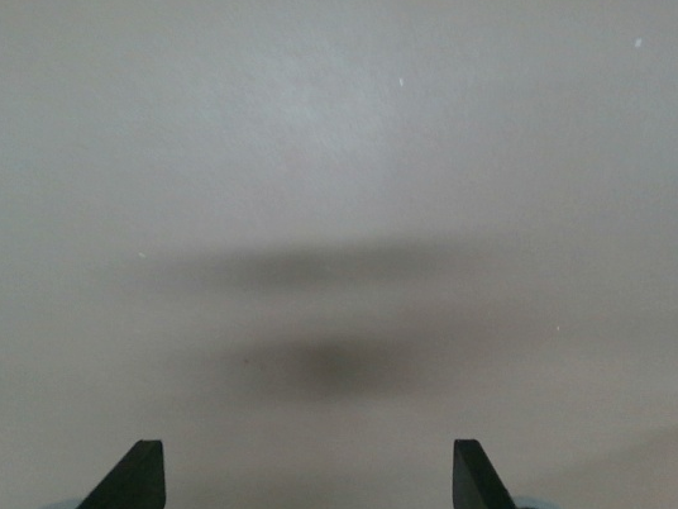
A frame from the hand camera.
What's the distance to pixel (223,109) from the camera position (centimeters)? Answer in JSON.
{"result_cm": 33.0}

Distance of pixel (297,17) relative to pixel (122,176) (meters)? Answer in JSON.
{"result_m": 0.159}

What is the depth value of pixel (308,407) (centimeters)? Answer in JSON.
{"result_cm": 36.9}

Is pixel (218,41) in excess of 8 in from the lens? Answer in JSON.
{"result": true}

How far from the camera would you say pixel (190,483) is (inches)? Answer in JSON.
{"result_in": 14.8}

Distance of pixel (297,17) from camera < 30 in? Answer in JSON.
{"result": true}

